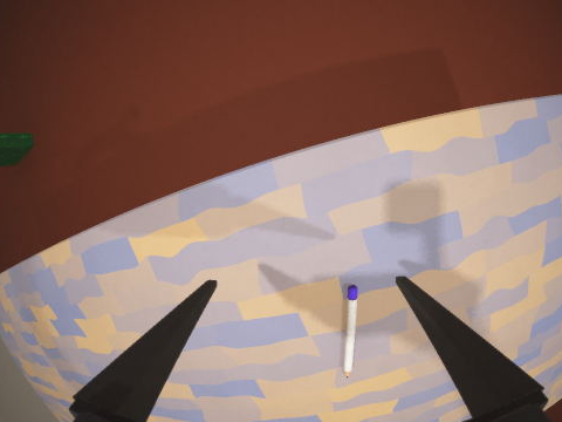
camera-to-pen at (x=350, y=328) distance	191mm.
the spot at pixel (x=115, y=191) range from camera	1120mm.
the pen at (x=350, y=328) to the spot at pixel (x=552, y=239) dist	224mm.
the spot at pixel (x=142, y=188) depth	1095mm.
